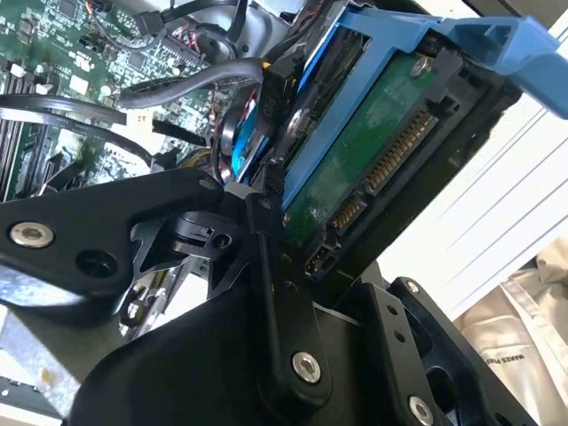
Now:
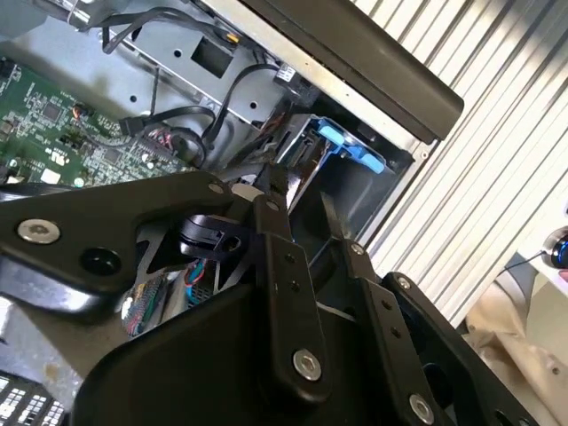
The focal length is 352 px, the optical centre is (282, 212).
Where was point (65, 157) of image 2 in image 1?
[89, 62]
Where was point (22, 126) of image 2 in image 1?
[42, 25]
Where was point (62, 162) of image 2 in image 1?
[87, 68]
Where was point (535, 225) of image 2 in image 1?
out of view
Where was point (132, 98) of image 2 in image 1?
out of view
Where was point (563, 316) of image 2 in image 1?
out of view
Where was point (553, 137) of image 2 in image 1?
out of view
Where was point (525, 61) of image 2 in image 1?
out of view
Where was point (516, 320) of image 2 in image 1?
out of view
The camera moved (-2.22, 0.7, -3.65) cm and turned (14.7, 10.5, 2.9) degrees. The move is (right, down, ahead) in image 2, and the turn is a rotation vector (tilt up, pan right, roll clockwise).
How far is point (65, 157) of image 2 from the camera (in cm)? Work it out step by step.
In image 1: (89, 62)
Lens distortion: small
Without the rotation = (89, 62) rotated by (-14.7, -10.5, -2.9) degrees = (8, 160)
Disparity in x = 8 - 65 = -57 px
Pixels from centre = 8 - 282 = -274 px
Depth = (focal length * move right - pixels from centre * move ahead) / disparity = (352 * (-2.22) - (-274) * (-3.65)) / (-57) = (-781.44 - 1000.1) / (-57) = -1781.54 / (-57) = 31.3 cm
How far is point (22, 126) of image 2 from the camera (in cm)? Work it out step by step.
In image 1: (42, 25)
Lens distortion: small
Without the rotation = (42, 25) rotated by (-14.7, -10.5, -2.9) degrees = (-43, 124)
Disparity in x = -43 - 22 = -65 px
Pixels from centre = -43 - 282 = -325 px
Depth = (focal length * move right - pixels from centre * move ahead) / disparity = (352 * (-2.22) - (-325) * (-3.65)) / (-65) = (-781.44 - 1186.25) / (-65) = -1967.69 / (-65) = 30.3 cm
